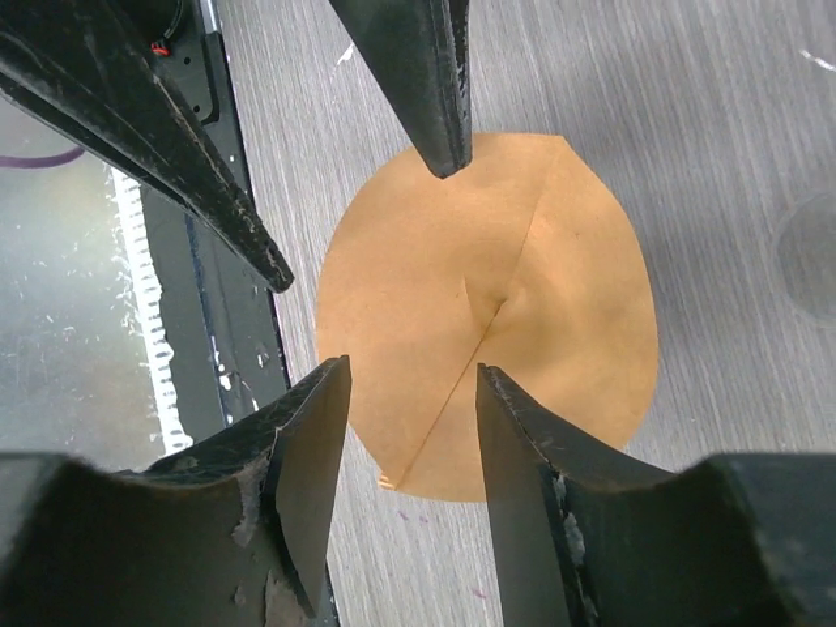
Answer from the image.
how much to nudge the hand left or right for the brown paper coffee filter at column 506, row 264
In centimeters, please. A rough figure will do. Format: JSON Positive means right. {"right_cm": 4}
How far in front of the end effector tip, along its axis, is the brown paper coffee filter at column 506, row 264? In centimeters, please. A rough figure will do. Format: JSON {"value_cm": 6}
